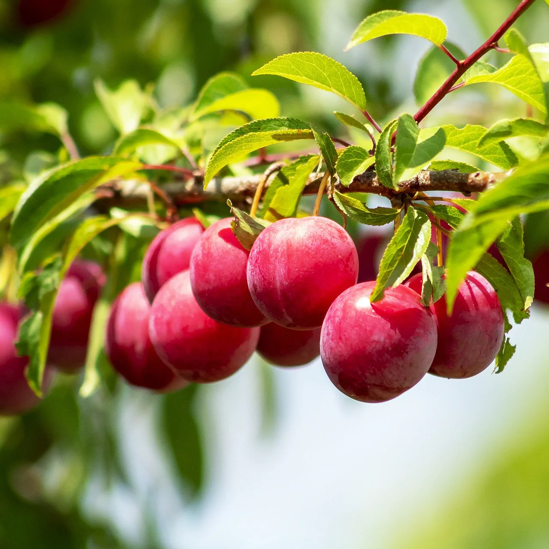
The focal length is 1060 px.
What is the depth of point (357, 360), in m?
0.33
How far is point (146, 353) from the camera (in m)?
0.44
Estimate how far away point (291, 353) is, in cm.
39.9
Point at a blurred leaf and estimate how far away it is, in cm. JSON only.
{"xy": [62, 191], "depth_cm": 41.6}
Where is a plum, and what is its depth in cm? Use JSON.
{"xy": [377, 342], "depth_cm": 32.4}
